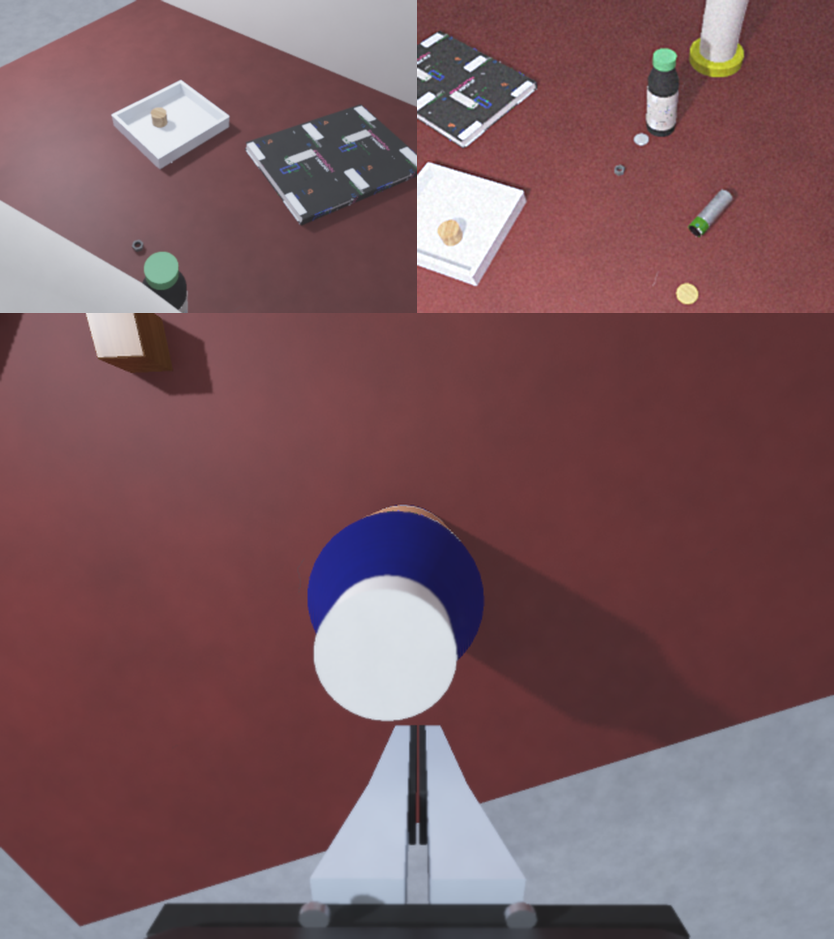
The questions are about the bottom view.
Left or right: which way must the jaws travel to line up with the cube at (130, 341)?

left

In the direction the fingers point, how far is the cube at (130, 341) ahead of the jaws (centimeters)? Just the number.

8.8

